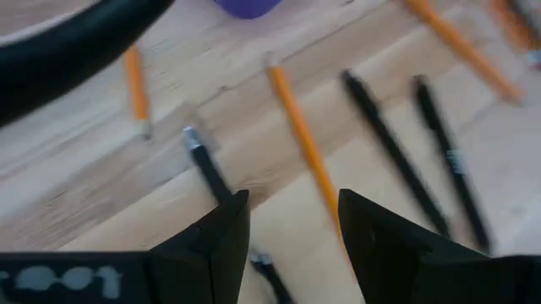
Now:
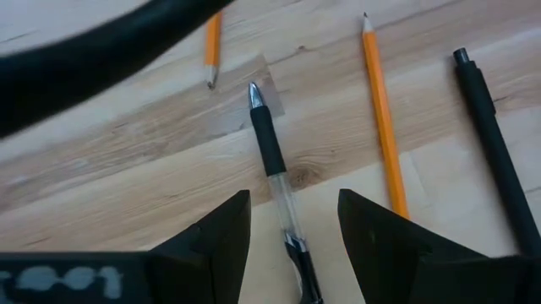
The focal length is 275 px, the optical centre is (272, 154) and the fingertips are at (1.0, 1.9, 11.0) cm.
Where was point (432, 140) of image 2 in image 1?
[344, 143]
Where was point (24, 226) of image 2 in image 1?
out of view
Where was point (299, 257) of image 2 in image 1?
[265, 270]
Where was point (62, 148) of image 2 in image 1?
out of view
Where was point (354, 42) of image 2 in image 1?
[264, 76]
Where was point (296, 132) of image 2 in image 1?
[235, 161]
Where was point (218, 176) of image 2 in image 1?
[175, 218]
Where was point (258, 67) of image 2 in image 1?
[186, 111]
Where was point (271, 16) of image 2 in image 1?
[189, 65]
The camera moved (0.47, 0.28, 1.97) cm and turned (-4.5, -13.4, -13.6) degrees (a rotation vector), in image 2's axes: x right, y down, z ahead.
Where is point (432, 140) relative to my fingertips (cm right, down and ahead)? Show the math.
In image 1: (344, 143)
Lens distortion: small
Corrected for the turn = (344, 143) rotated by (4.5, 13.4, 13.6) degrees = (422, 146)
Disparity in x = 422 - 432 = -10 px
Pixels from centre = 422 - 272 = 150 px
Depth = (focal length * move right - pixels from centre * move ahead) / disparity = (275 * 0.47 - 150 * 1.97) / (-10) = (129.25 - 295.5) / (-10) = -166.25 / (-10) = 16.6 cm
Right of the camera = (x - centre x) * depth / focal length = (432 - 272) * 16.6 / 275 = 9.7 cm
Down from the camera = (y - centre y) * depth / focal length = (140 - 154) * 16.6 / 275 = -0.8 cm
From the fingertips = (right, down, depth) - fingertips = (9.7, -0.8, 16.6) - (1.0, 1.9, 11.0) = (8.7, -2.7, 5.6) cm
Is that point where the fingertips would close? no
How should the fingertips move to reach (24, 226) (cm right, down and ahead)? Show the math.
In image 1: out of view, so can't triangulate
Estimated depth ~ 15.1 cm
Right of the camera ~ -13.8 cm
Down from the camera ~ 4.0 cm
From the fingertips = (right, down, depth) - fingertips = (-13.8, 4.0, 15.1) - (1.0, 1.9, 11.0) = (-14.8, 2.1, 4.1) cm
Is that point where the fingertips would close? no
